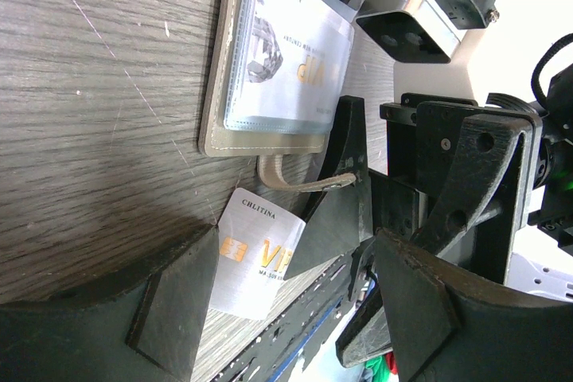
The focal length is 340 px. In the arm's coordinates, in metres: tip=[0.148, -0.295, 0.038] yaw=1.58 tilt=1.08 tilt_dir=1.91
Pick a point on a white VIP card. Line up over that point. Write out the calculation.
White VIP card: pixel (261, 228)
Where the gripper would land: (250, 218)
Gap right in the picture ~ 0.002 m
Gap up in the picture ~ -0.006 m
Picture right, in the arm's axes = (cos(yaw), sin(yaw)) = (cos(1.58), sin(1.58)) = (-0.009, 1.000)
Picture up, in the arm's axes = (-sin(yaw), cos(yaw)) = (-1.000, -0.009)
Move = gap right * picture right + gap up * picture up = 0.002 * (-0.009, 1.000) + (-0.006) * (-1.000, -0.009) = (0.006, 0.002) m
Target = tip + move = (0.148, -0.295) + (0.006, 0.002) = (0.154, -0.293) m
Distance to move = sqrt(0.006**2 + 0.002**2) = 0.006 m
Lined up already (within 0.02 m)? 0.006 < 0.02, so yes
